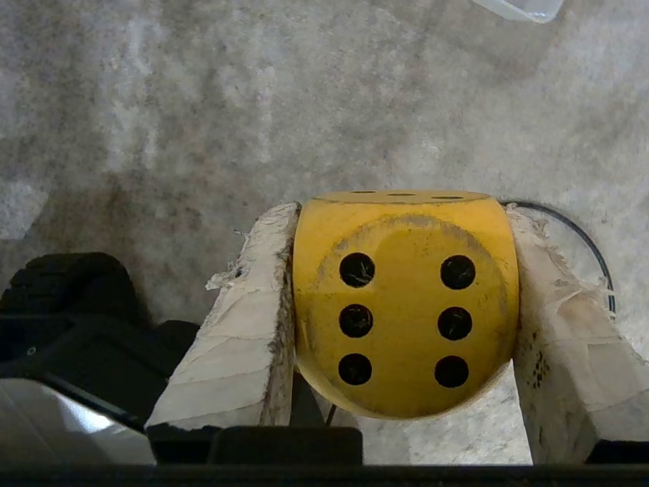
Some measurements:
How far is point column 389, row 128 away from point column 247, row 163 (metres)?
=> The distance is about 0.154 metres.
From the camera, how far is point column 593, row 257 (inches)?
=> It's 17.8 inches away.
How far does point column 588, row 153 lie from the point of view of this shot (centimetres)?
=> The camera is 42.1 centimetres from point column 588, row 153.
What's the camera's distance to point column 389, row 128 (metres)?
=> I'd say 0.438 metres.
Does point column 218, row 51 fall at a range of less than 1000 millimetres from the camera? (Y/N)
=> Y
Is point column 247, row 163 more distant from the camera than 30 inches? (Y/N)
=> N
